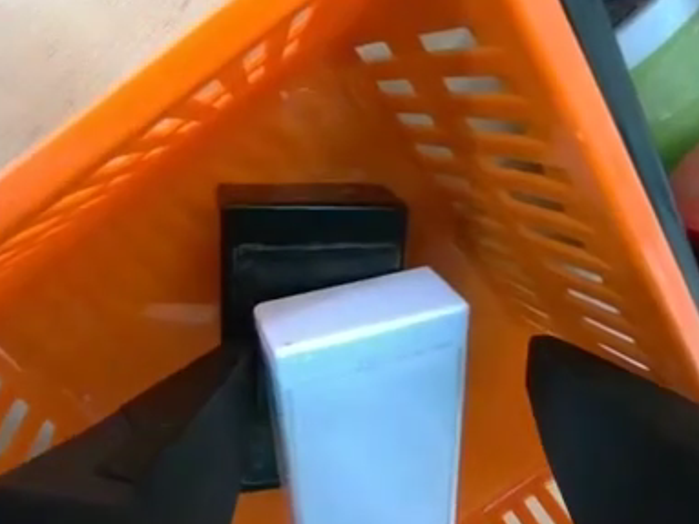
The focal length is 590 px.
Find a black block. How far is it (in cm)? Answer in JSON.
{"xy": [309, 249], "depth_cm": 10.5}
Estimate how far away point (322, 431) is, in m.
0.098
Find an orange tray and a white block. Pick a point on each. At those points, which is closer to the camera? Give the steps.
Orange tray: at (119, 302), depth ≈ 12.2 cm
White block: at (365, 404), depth ≈ 9.8 cm
Comparison: 9.8 < 12.2
Closer to the camera: white block
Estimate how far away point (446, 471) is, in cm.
11.0
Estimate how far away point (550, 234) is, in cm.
9.3
